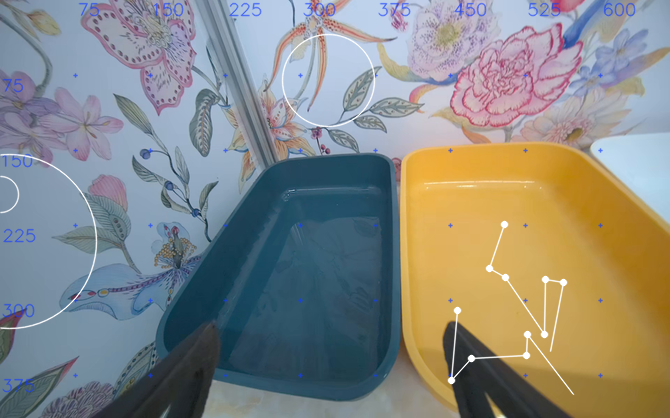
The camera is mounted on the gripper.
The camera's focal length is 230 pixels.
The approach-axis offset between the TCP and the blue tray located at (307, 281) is 7.4 in.
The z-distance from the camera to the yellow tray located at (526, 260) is 11.6 in.
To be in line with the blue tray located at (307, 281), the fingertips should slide 1.4 in left.
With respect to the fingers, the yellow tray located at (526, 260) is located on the right.
